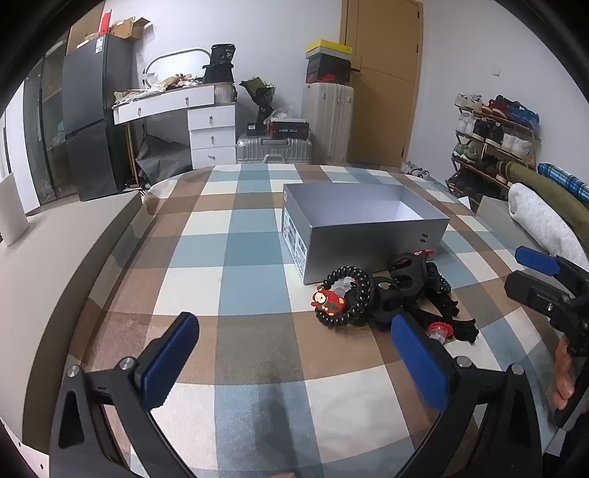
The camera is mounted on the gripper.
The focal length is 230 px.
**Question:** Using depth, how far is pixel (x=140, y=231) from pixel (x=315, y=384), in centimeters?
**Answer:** 28.6 centimeters

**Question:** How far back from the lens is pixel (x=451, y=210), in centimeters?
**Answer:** 41.6 centimeters

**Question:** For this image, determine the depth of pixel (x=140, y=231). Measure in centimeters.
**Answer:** 26.1 centimeters

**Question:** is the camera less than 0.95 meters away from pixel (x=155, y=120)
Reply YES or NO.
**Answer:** NO

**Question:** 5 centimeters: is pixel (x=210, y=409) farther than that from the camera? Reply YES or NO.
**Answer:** YES

